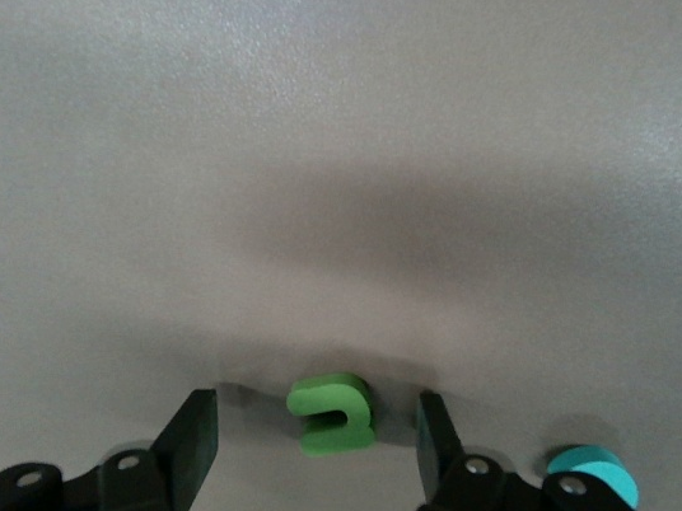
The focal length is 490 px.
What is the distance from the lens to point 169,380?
159 millimetres

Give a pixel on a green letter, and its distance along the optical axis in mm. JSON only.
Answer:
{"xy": [334, 415], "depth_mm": 158}

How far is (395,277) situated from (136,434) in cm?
10.1

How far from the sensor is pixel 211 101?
136 mm

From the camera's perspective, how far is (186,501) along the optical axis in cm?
13.0

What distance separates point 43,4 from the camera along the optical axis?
133 mm

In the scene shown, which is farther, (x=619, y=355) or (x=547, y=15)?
(x=619, y=355)

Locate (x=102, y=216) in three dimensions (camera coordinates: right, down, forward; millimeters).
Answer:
(-71, -12, 147)

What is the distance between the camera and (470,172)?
0.135 metres

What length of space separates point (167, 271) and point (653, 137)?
143 mm

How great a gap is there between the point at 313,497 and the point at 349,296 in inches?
2.82

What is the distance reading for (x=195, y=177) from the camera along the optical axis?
0.142 metres

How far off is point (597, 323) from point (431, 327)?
1.90 inches

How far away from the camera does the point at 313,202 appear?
141 mm

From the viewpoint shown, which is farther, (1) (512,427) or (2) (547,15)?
(1) (512,427)

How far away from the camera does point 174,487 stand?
12.2cm

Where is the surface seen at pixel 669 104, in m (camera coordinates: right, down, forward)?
(0.087, -0.040, 0.127)
